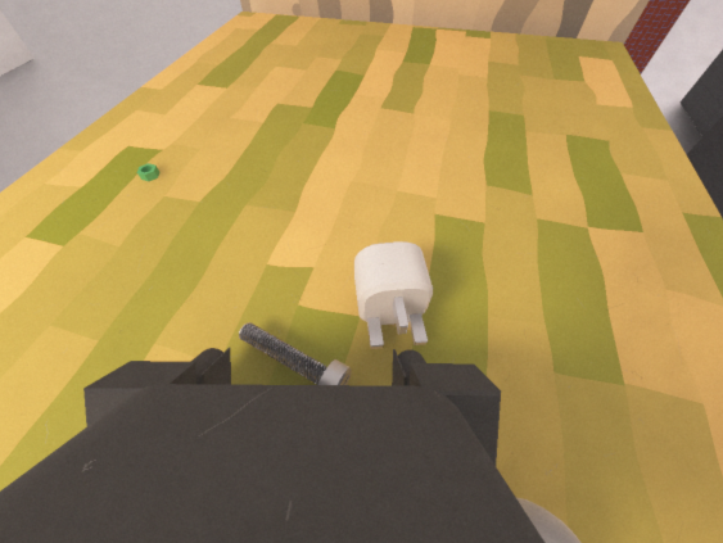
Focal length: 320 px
> Need depth of pixel (470, 39) from the camera.
41.7 cm.
> How far apart, point to point, are the bolt seen at (294, 357) and the nut seen at (148, 172)?
19.8 cm.
> Estimate the extra distance from the camera to pixel (215, 240) compared with the charger seen at (391, 286).
6.5 cm.
